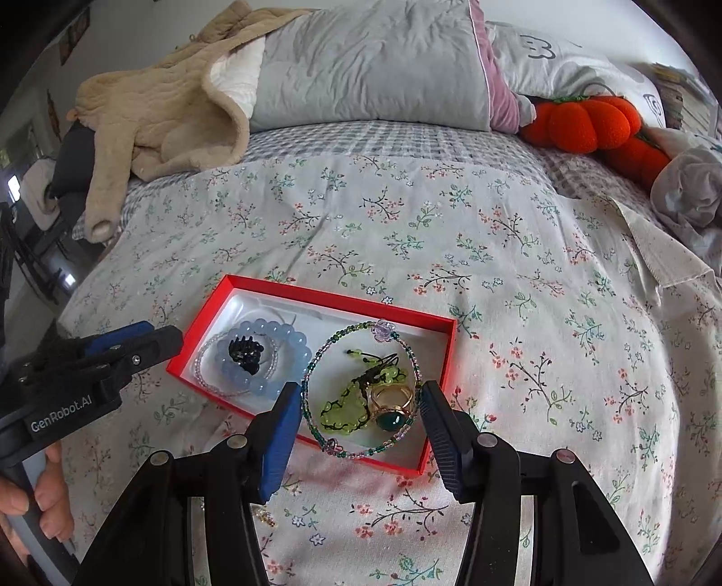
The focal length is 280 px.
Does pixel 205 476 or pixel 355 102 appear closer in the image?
pixel 205 476

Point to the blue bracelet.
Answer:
[289,343]

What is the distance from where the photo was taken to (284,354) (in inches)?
7.18

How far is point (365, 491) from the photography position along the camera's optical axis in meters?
0.153

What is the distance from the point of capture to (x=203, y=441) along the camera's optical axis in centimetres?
18.1

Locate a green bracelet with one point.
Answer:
(336,415)

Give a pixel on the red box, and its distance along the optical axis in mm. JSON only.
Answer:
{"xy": [450, 350], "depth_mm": 149}

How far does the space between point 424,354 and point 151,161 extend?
3.340 feet

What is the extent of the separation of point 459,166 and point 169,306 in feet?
1.381

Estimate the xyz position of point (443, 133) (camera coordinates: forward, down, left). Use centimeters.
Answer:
(47.5, -38.9, -17.2)

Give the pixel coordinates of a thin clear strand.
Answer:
(212, 383)

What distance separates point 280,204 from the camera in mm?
365

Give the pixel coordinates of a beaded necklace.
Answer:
(316,361)

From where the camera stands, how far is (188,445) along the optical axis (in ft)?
0.593

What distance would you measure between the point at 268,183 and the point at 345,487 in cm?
40.8

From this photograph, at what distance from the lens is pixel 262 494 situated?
2.42 inches

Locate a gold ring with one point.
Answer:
(391, 408)

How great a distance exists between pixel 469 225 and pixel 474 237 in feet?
0.061

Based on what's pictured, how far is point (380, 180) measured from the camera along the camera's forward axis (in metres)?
0.341

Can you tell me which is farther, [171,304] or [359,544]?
[171,304]

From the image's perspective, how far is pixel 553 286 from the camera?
0.779 ft

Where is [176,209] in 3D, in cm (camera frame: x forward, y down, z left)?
(43.4, -21.6, 37.0)

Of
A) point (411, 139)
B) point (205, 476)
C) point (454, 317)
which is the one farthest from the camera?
point (411, 139)
